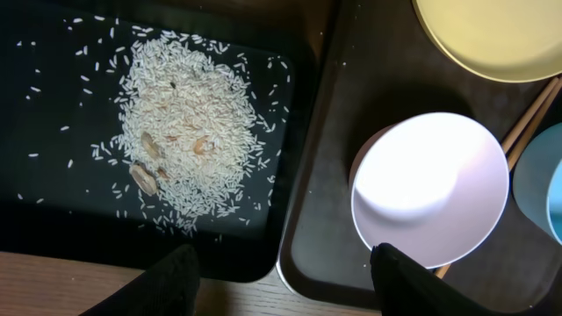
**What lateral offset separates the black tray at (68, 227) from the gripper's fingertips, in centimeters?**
About 17.9cm to the left, I think.

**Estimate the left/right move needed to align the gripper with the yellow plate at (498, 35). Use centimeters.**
About 17.6cm to the right, I think.

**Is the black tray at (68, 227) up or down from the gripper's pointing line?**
It's down in the gripper's frame.

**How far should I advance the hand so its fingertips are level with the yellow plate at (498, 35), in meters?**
About 0.181m along the axis.

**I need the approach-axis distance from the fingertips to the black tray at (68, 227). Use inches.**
Roughly 4.5in ahead of the tips.

